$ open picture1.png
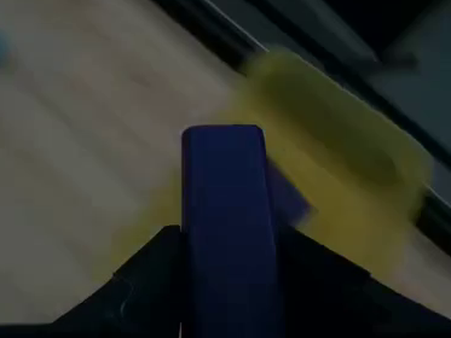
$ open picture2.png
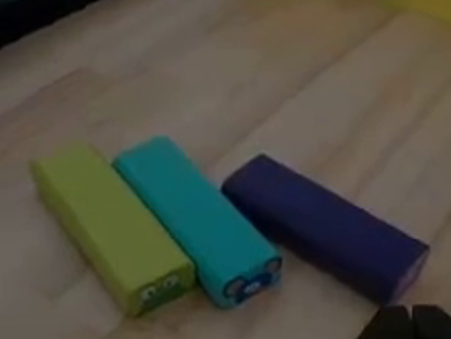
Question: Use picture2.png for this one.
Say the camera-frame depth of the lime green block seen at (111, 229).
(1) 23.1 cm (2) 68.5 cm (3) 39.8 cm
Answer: 1

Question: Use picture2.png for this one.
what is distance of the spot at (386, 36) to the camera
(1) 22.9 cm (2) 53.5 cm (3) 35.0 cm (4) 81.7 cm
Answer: 3

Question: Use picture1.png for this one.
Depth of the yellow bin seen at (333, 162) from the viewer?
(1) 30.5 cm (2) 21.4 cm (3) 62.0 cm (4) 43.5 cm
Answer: 1

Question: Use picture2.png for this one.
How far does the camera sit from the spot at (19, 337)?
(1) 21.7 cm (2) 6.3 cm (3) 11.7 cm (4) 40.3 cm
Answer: 1

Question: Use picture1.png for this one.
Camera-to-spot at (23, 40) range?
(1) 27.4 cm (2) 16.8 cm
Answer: 1

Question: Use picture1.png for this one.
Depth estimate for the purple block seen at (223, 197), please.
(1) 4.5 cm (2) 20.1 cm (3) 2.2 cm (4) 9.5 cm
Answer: 4

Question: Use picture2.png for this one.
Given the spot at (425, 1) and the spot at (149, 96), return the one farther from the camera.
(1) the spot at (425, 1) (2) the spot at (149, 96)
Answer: 1

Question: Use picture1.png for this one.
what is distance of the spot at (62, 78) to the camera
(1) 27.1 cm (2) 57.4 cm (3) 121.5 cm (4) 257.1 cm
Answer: 1

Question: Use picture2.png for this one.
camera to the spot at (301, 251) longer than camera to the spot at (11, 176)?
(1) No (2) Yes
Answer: 1

